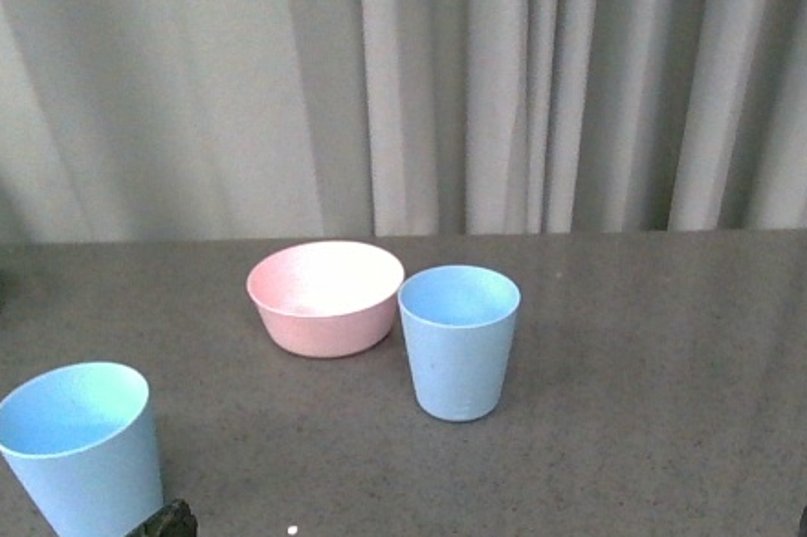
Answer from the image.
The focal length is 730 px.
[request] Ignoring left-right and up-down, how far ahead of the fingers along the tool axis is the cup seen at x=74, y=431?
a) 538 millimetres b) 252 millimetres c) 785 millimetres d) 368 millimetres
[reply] b)
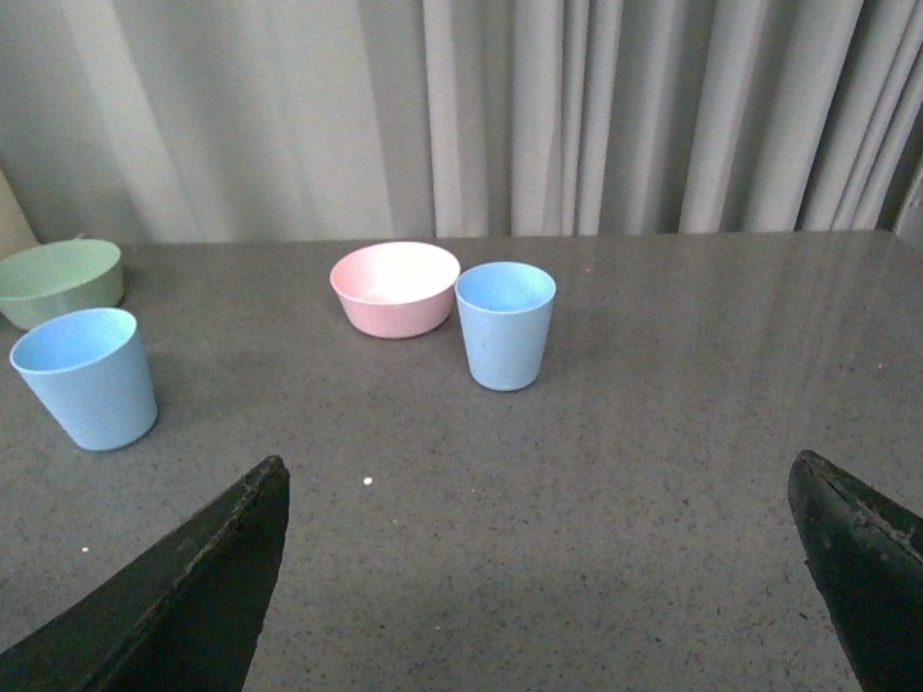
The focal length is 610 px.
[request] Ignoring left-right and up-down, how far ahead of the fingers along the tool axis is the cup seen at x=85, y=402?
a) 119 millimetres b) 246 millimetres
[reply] b)
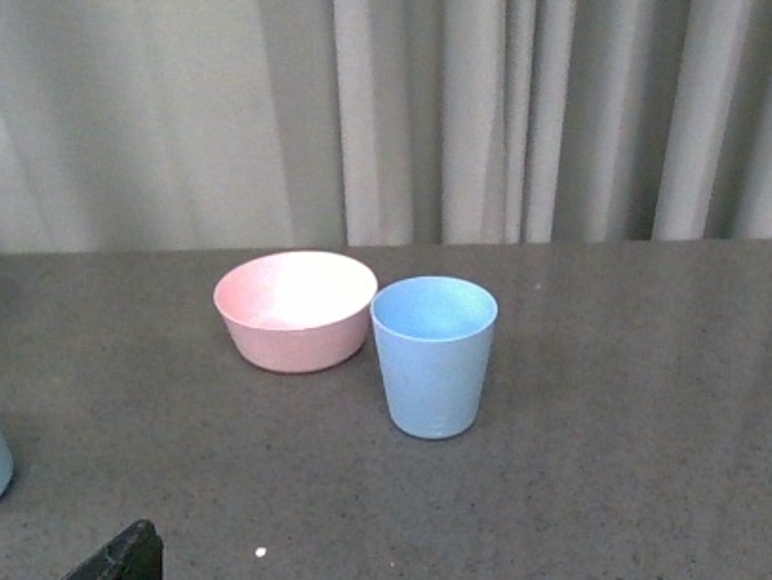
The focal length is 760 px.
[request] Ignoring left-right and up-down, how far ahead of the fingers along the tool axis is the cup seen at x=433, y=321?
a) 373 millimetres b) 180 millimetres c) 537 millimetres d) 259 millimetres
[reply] a)
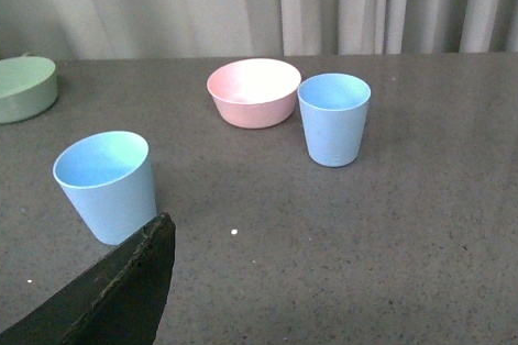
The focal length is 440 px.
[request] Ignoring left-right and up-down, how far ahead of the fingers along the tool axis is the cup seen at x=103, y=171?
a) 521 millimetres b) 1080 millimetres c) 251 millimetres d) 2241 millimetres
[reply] c)
